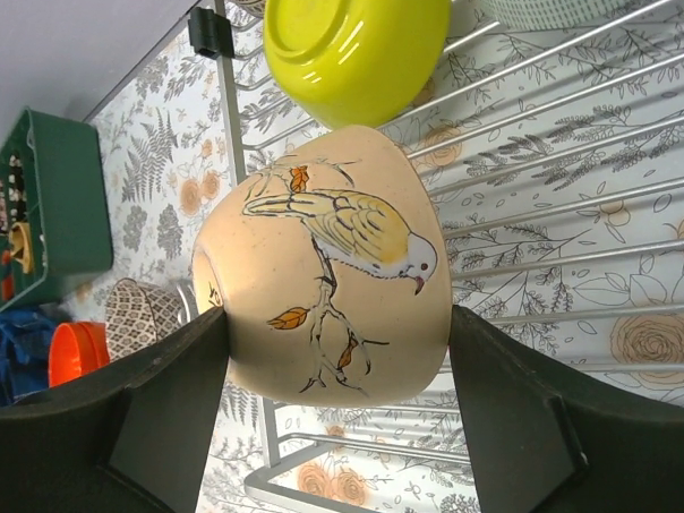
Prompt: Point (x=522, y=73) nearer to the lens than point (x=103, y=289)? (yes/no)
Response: Yes.

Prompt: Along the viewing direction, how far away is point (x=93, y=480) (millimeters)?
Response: 68mm.

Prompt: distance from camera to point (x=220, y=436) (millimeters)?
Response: 455mm.

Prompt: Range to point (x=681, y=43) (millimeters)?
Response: 201mm.

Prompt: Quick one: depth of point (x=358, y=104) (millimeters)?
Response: 236mm.

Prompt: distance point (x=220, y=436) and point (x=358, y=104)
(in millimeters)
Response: 370mm.

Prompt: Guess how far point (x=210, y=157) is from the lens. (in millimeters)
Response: 452mm.

